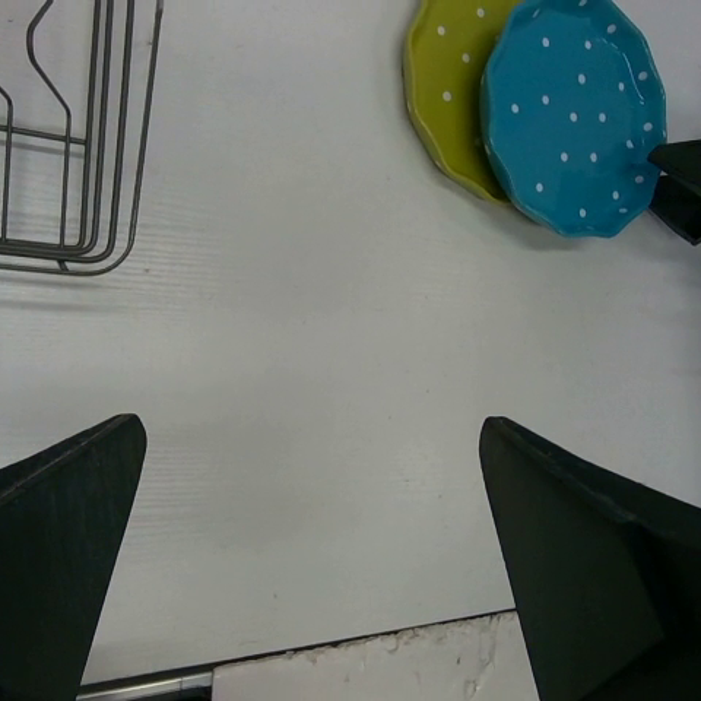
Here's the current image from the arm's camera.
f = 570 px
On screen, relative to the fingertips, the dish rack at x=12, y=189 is higher.
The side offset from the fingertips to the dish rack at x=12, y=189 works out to 7.3in left.
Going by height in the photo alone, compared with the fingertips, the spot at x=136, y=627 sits lower.
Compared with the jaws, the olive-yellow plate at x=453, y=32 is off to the right.
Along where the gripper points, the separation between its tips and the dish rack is 8.1in.
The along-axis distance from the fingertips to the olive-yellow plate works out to 15.6in.
